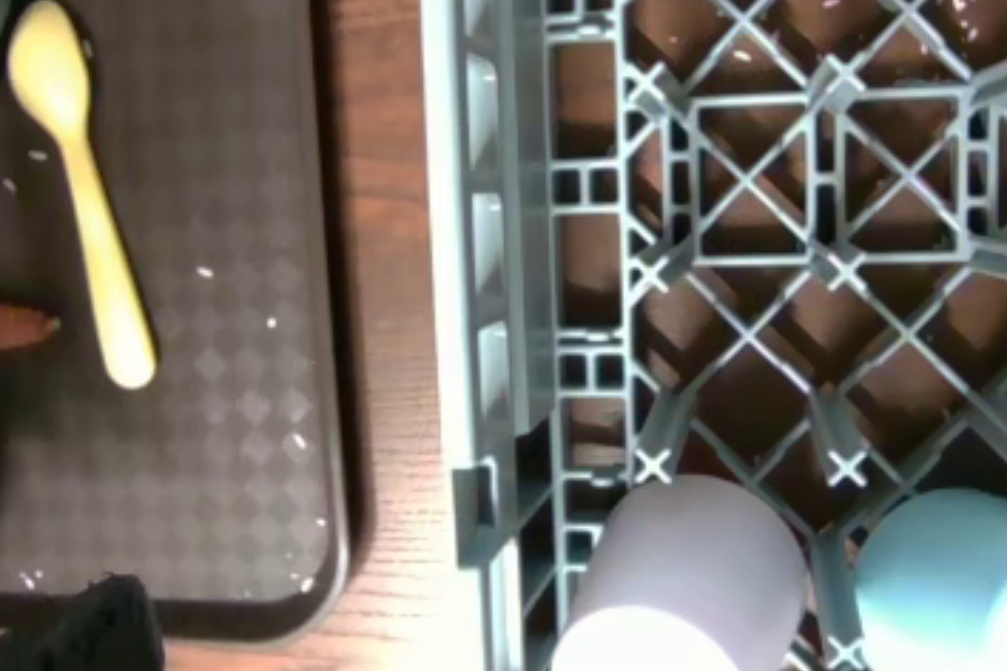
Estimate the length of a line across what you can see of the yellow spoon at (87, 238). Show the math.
Real span ≈ 15.8 cm
Endpoints: (31, 3), (123, 384)
Span in the image = √((123 − 31)² + (384 − 3)²) = 392 px
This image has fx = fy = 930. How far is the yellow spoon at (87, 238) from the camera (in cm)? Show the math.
Depth = focal length × real span ÷ span in the image = 930 × 15.8 ÷ 392 = 37.5 cm
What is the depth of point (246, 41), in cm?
35.9
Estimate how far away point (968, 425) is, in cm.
31.2
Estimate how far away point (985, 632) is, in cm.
23.1
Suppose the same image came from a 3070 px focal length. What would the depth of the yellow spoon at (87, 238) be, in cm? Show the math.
Depth = focal length × real span ÷ span in the image = 3070 × 15.8 ÷ 392 = 123.7 cm
